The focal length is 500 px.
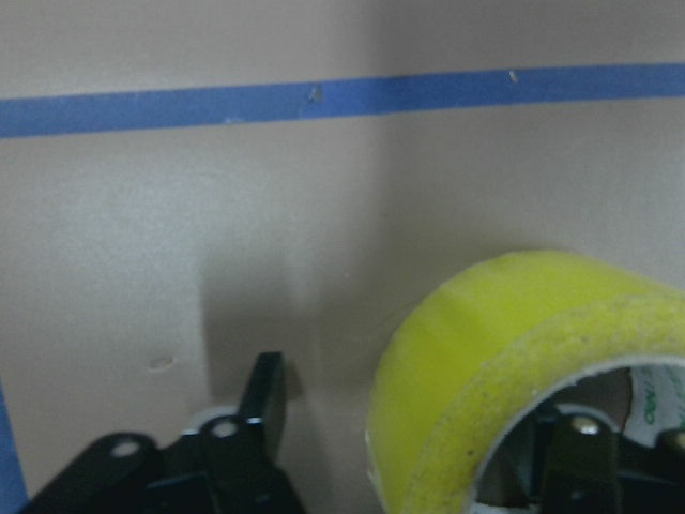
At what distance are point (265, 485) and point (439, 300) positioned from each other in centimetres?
7.7

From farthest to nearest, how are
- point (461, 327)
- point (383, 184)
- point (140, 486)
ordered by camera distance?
point (383, 184) > point (461, 327) > point (140, 486)

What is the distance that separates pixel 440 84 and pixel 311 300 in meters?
0.076

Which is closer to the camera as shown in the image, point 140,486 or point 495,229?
point 140,486

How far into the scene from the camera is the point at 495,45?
14.9 centimetres

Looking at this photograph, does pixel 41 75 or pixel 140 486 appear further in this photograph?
pixel 41 75

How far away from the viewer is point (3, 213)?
0.137 m

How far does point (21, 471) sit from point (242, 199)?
0.106 m

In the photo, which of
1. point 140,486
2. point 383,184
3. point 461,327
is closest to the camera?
point 140,486

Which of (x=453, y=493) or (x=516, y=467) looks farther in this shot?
(x=516, y=467)

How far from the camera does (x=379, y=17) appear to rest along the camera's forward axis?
143 millimetres

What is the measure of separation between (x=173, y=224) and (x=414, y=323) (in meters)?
0.077

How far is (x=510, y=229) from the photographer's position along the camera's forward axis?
158mm

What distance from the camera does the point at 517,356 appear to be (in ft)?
0.360

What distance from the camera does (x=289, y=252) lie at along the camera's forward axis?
15.0 centimetres

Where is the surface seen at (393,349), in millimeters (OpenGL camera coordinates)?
(14, -29, -152)

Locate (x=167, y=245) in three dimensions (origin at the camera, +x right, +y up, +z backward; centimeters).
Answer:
(-5.3, 0.3, -14.5)

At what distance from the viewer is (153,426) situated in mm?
152

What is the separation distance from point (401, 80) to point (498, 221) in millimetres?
53

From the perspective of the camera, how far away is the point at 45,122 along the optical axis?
0.446 ft

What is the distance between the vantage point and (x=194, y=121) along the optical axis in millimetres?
141

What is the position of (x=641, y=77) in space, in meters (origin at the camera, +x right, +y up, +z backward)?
(0.094, 0.057, -0.157)

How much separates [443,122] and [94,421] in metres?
0.139
